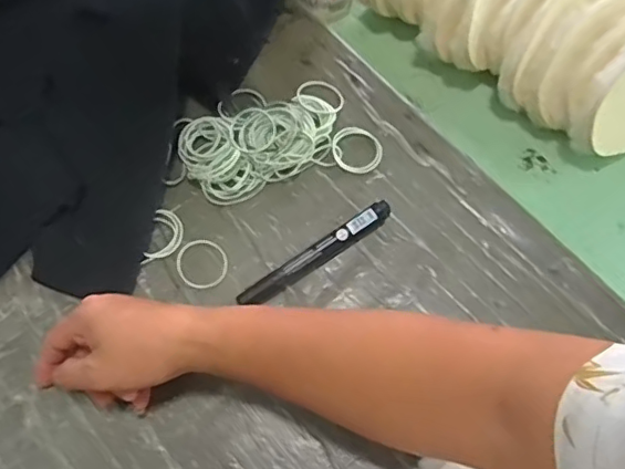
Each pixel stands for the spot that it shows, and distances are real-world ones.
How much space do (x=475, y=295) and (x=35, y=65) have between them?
1.354 ft

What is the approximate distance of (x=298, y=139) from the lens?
0.523 metres

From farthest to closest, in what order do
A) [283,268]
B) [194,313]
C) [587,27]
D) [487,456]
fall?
[587,27] > [283,268] > [194,313] > [487,456]

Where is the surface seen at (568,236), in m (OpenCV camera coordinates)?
(0.237, 0.002, 0.571)

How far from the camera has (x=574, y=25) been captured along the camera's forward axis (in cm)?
55.6

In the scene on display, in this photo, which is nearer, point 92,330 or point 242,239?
point 92,330

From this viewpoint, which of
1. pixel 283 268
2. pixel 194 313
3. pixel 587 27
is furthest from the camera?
pixel 587 27

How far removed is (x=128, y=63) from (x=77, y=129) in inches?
2.75

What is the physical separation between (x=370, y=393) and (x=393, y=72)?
0.370 metres

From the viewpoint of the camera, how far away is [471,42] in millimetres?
575

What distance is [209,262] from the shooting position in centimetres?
50.3

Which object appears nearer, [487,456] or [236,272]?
[487,456]

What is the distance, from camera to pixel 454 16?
0.578 meters

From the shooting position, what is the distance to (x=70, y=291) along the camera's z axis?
49.4 cm

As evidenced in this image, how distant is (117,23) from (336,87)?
0.194 meters

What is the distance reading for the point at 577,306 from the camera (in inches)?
18.77

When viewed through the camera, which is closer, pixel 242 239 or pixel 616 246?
pixel 242 239

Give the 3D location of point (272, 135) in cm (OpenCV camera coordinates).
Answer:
(-3.4, -8.4, 52.7)

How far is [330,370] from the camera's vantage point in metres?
0.381

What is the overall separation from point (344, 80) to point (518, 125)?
0.180 m

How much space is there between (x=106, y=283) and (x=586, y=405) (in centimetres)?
36.3

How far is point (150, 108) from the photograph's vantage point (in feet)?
1.685

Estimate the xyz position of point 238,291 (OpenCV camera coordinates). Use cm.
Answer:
(-6.0, 4.6, 49.5)
